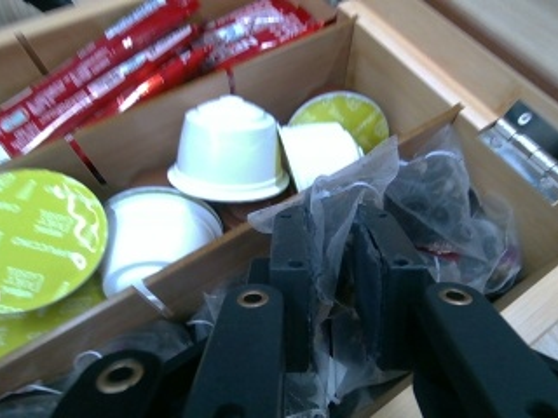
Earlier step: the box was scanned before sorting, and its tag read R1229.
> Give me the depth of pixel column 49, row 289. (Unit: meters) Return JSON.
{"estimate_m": 0.128}
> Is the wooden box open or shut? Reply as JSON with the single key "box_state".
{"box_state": "open"}
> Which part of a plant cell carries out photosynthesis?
The chloroplast
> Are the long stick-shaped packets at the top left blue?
No
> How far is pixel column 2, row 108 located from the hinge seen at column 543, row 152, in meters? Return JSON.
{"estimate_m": 0.238}
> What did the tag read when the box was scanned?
R1229
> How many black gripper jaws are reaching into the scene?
Two
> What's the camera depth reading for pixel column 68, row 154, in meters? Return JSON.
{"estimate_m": 0.153}
